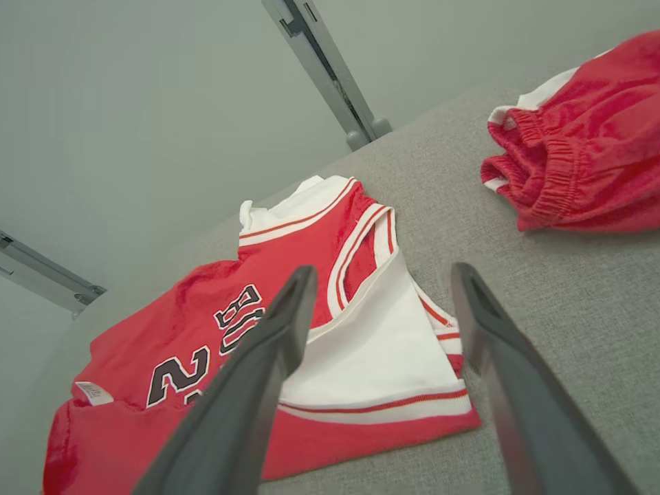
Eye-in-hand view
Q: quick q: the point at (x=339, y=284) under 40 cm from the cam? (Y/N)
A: Y.
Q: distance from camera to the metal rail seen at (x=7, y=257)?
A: Roughly 101.9 cm.
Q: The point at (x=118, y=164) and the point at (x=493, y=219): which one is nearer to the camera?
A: The point at (x=493, y=219).
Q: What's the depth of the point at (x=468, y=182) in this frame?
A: Roughly 28.9 cm.
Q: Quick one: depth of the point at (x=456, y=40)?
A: Roughly 65.4 cm.
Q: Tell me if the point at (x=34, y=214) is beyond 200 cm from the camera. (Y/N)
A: N.
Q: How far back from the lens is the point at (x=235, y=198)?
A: Roughly 94.6 cm.
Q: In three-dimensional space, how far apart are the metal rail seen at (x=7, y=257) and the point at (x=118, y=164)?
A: Roughly 46.8 cm.
